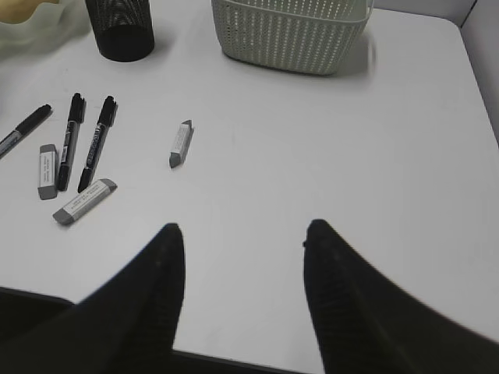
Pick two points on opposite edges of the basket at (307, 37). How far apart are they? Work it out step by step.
True size ≈ 17.5 cm
Opposite edges: (217, 37), (356, 37)
Apparent size = 356 - 217 = 139 px
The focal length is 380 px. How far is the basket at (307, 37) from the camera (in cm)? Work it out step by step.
Distance from the camera = focal length * true size / apparent size = 380 * 17.5 / 139 = 47.8 cm
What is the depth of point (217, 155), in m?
0.42
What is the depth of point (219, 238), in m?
0.36
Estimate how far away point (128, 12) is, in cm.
45.6
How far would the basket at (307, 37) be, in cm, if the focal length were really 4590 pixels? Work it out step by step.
Distance from the camera = focal length * true size / apparent size = 4590 * 17.5 / 139 = 577.9 cm
